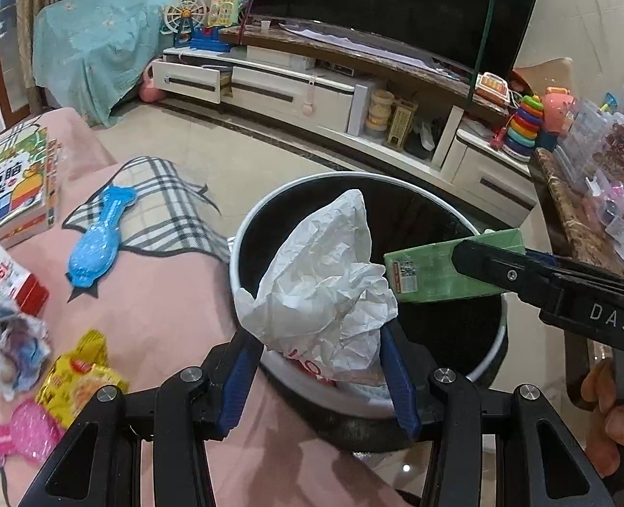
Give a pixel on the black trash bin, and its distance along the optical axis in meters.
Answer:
500,337, 0.162m
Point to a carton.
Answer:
449,271
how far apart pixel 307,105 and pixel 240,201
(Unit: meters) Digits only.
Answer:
0.493
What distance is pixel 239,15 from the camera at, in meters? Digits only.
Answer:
1.118
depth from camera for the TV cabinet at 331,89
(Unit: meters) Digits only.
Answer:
1.022
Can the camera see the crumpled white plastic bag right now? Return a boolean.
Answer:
true
